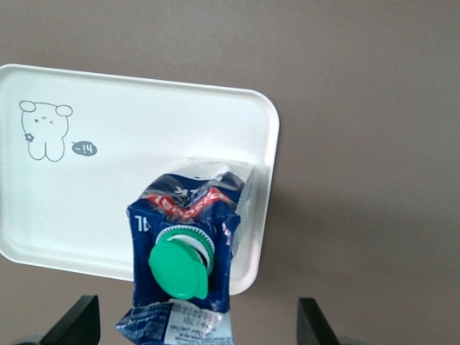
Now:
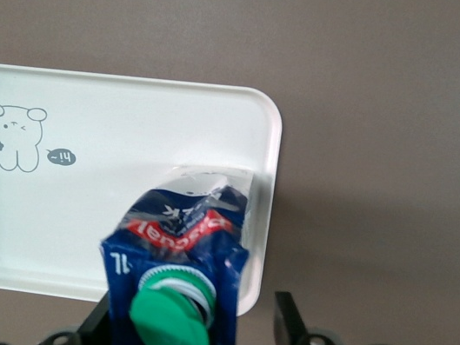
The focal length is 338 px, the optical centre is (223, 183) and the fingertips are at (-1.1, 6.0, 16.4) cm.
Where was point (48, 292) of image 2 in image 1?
[70, 268]
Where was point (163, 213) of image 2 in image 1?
[175, 192]
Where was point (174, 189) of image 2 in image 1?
[183, 174]
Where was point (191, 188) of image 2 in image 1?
[198, 173]
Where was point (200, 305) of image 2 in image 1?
[202, 255]
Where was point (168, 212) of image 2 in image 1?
[178, 191]
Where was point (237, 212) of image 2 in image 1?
[235, 191]
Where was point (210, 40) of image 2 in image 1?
[217, 47]
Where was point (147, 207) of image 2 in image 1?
[161, 186]
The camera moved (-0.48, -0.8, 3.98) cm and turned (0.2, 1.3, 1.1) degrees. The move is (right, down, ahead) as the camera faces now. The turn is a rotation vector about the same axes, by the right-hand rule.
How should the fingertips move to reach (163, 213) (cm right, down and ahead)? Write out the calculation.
Match in image 1: (175, 192)
Lens distortion: small
With the camera's turn undone = (175, 192) rotated by (-0.2, -1.3, -1.1) degrees = (167, 194)
Parallax in y = 194 − 213 = -19 px
Pixels from centre = 194 − 183 = 11 px
Depth = (focal length × move down − pixels from centre × move ahead) ÷ parallax = (338 × (-0.8) − 11 × 3.98) ÷ (-19) = (-270.4 − 43.78) ÷ (-19) = -314.18 ÷ (-19) = 16.5 cm
Right of the camera = (x − centre x) × depth ÷ focal length = (163 − 223) × 16.5 ÷ 338 = -2.9 cm
Down from the camera = (y − centre y) × depth ÷ focal length = (213 − 183) × 16.5 ÷ 338 = 1.5 cm
From the fingertips = (right, down, depth) − fingertips = (-2.9, 1.5, 16.5) − (-1.1, 6.0, 16.4) = (-1.8, -4.5, 0.1) cm
Between the fingers? no
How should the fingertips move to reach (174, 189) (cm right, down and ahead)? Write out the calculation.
Match in image 1: (183, 174)
Lens distortion: small, but the point shifts too little to triangulate reliably
Depth ≈ 20.4 cm
Right of the camera = (x − centre x) × depth ÷ focal length = (174 − 223) × 20.4 ÷ 338 = -3.0 cm
Down from the camera = (y − centre y) × depth ÷ focal length = (189 − 183) × 20.4 ÷ 338 = 0.4 cm
From the fingertips = (right, down, depth) − fingertips = (-3.0, 0.4, 20.4) − (-1.1, 6.0, 16.4) = (-1.9, -5.6, 4.0) cm
Between the fingers? no
